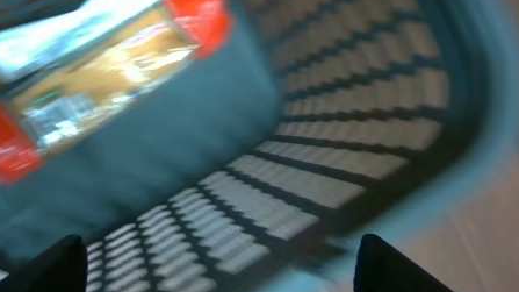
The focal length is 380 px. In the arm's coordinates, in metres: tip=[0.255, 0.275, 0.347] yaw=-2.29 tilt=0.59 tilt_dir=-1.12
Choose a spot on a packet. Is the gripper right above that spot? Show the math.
Packet: pixel (49, 113)
Going straight down, the gripper lands at: (136, 177)
Error right in the picture ≈ -0.084 m
Error up in the picture ≈ 0.062 m
Picture right, in the arm's axes = (cos(yaw), sin(yaw)) = (cos(-2.29), sin(-2.29)) = (-0.659, -0.752)
Picture up, in the arm's axes = (-sin(yaw), cos(yaw)) = (0.752, -0.659)
Move = error right × picture right + error up × picture up = -0.084 × (-0.659, -0.752) + 0.062 × (0.752, -0.659) = (0.102, 0.022) m
Target = tip + move = (0.255, 0.275) + (0.102, 0.022) = (0.357, 0.297) m
Length of the move = √(0.102² + 0.022²) = 0.104 m
Lined up (within 0.02 m)? 0.104 ≥ 0.02, so no
